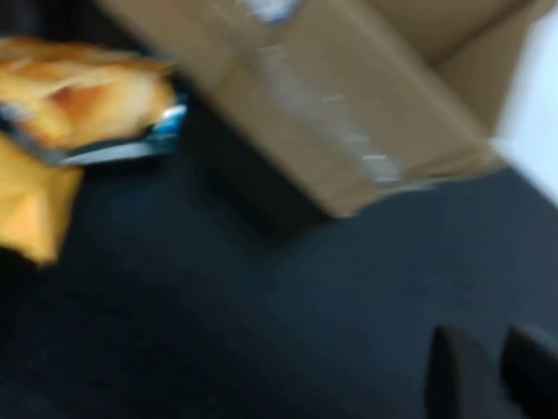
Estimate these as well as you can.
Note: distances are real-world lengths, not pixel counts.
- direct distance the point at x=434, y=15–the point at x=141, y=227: 29.7 cm
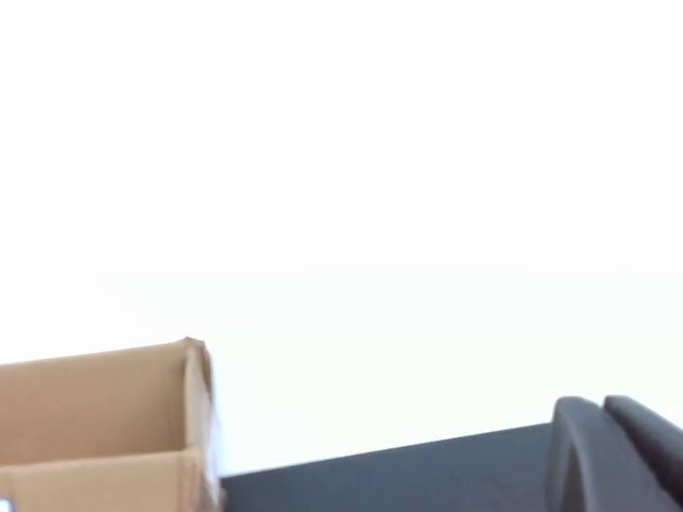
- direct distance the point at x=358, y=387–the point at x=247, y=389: 12.6 cm
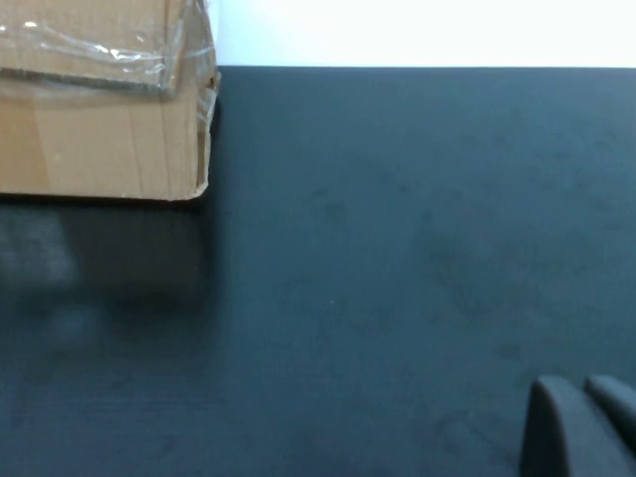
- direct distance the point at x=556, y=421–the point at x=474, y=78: 56.1 cm
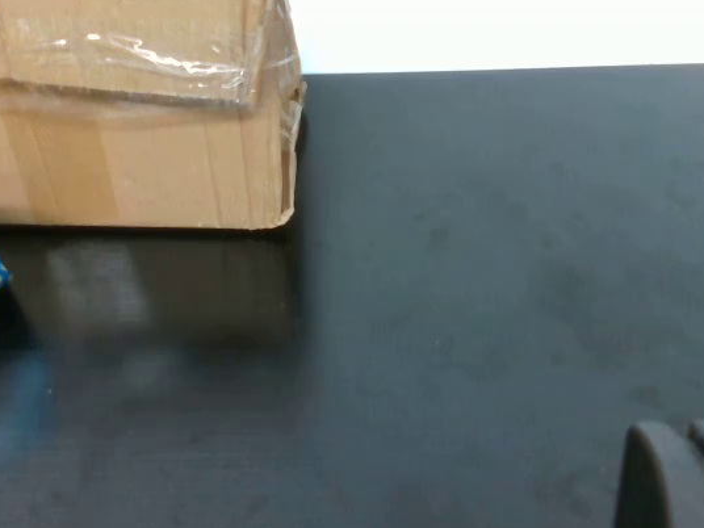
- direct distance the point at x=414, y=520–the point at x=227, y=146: 22.3 cm
